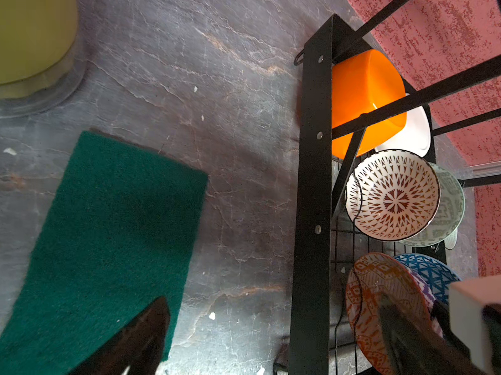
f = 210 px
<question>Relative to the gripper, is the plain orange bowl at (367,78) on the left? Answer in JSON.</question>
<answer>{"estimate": false}</answer>
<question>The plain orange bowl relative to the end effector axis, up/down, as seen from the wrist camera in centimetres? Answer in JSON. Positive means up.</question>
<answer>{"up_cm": 8.3}</answer>
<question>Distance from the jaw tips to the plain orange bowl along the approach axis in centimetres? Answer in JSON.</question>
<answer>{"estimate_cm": 18.2}</answer>
